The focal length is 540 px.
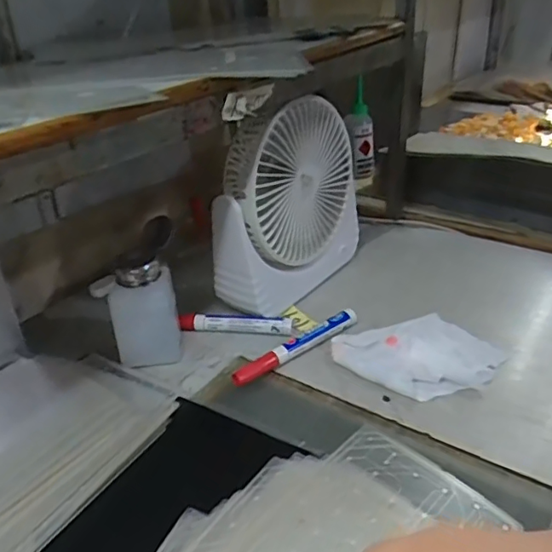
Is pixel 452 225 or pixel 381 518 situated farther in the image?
pixel 452 225

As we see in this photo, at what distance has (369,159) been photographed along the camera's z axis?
92.0 cm

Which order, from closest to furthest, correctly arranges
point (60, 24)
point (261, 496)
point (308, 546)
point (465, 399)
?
point (308, 546), point (261, 496), point (465, 399), point (60, 24)

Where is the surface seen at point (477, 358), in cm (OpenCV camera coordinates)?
(17.8, 7.3, 47.9)

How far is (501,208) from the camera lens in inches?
28.72

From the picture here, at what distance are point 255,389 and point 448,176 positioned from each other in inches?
17.58

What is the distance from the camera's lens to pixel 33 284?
24.55 inches

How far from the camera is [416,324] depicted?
53.1 centimetres

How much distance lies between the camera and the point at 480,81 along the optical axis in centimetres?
155.8

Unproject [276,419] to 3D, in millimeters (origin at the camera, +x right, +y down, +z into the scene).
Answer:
(0, 116, 437)

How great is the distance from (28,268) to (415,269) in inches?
17.43

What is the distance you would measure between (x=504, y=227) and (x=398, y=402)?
1.252 ft

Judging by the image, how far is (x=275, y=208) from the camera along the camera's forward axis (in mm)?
517

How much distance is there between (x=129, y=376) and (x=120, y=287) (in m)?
0.079

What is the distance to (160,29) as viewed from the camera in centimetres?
67.6

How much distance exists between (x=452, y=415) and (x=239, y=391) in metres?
0.176

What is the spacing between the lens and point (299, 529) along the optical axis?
1.000 feet

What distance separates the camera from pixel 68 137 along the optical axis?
0.975 feet

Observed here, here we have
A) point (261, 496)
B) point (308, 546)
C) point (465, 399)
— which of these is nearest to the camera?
point (308, 546)

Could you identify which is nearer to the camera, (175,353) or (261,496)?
(261,496)

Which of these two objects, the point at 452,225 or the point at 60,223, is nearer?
the point at 60,223

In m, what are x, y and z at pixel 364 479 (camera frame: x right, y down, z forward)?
(0.054, 0.125, 0.334)

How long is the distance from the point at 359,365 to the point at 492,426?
0.119 metres
